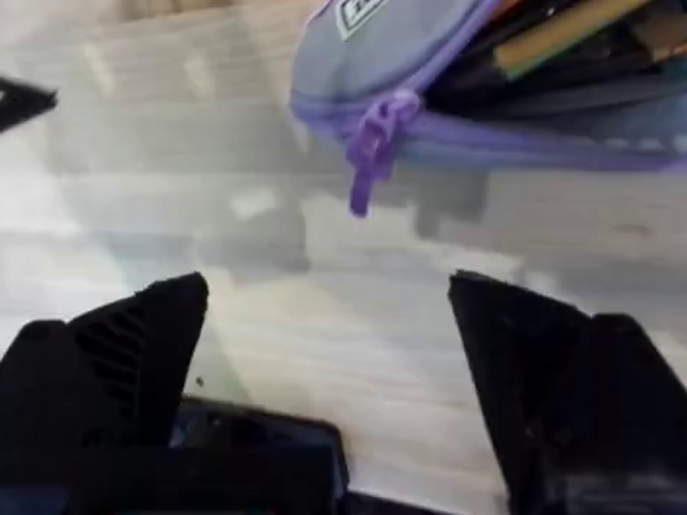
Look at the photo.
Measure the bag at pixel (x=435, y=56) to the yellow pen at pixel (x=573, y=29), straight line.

58 mm.

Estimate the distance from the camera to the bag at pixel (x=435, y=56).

165 mm.

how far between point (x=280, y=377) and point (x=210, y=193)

148 mm.

